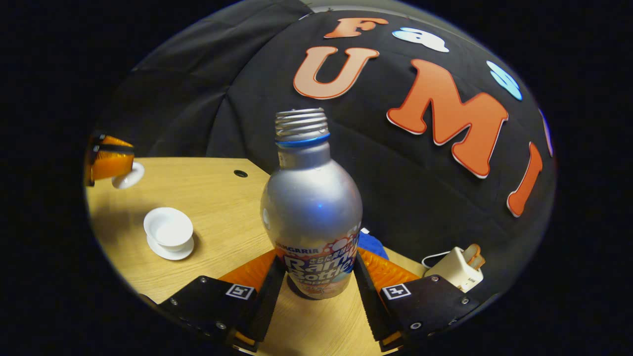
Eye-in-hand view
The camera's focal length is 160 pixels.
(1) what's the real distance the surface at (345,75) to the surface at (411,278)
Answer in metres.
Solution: Somewhere around 0.495 metres.
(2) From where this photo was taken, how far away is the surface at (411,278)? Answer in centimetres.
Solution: The camera is 7.1 centimetres from the surface at (411,278).
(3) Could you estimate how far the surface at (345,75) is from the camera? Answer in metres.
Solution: That's 0.346 metres.
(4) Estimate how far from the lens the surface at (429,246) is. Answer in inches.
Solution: About 12.9 inches from the camera.
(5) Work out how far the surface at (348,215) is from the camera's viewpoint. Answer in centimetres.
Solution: Maybe 7.8 centimetres.
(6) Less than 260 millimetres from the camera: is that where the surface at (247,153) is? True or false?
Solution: False.
